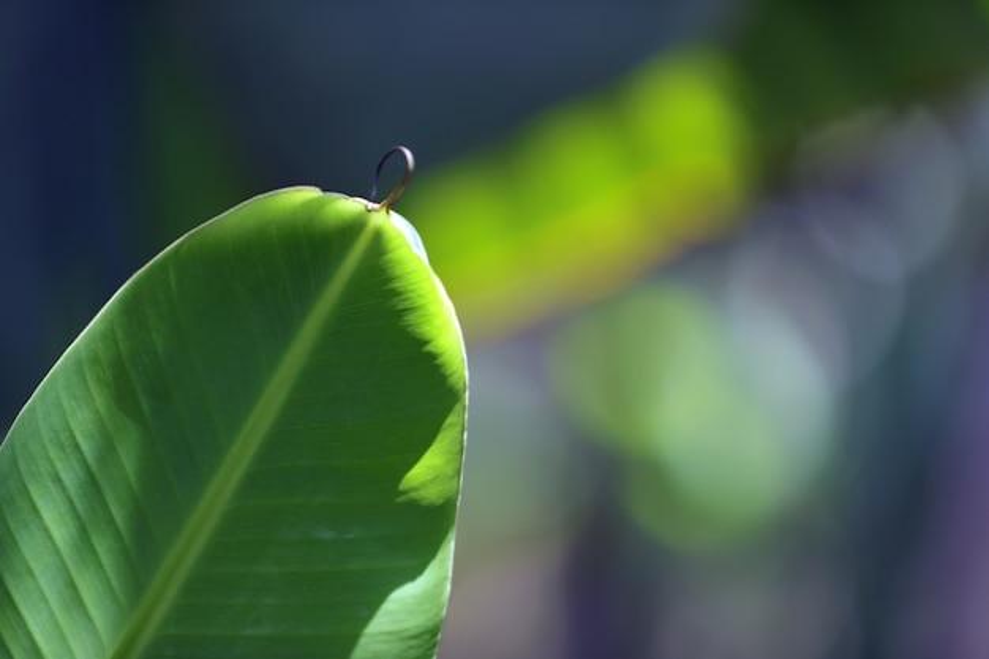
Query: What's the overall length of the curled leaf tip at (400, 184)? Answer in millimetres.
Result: ~25 mm.
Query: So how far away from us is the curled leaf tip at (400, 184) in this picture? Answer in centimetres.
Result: ~64.9 cm.
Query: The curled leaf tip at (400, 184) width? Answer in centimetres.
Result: ~1.3 cm.
